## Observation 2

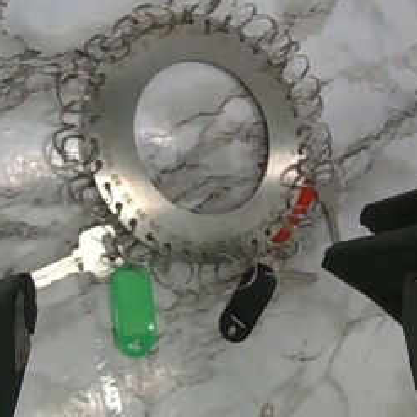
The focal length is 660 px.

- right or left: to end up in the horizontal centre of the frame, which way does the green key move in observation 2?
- right
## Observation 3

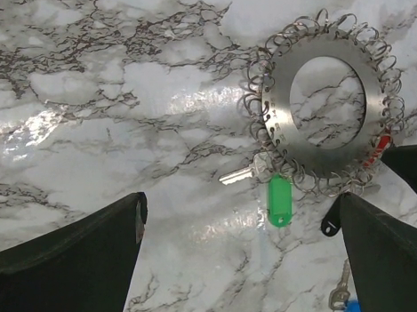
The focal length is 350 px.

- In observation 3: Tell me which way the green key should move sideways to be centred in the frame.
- left
